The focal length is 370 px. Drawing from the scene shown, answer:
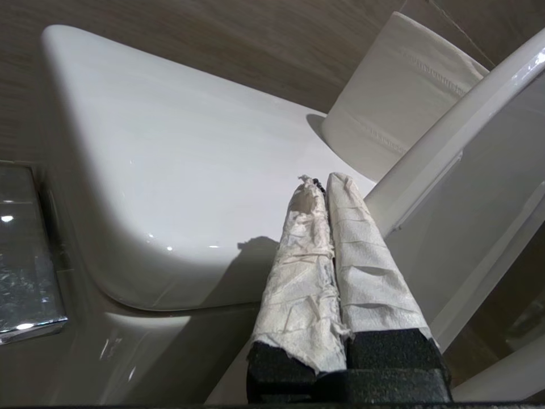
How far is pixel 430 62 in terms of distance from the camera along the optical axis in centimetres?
21.2

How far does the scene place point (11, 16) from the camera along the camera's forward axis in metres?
0.276

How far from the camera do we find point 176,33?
0.345 meters

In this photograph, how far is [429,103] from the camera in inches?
9.03

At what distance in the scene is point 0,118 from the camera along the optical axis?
1.033 ft

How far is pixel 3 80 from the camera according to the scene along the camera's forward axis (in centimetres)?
29.9

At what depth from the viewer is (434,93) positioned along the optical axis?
0.733 feet
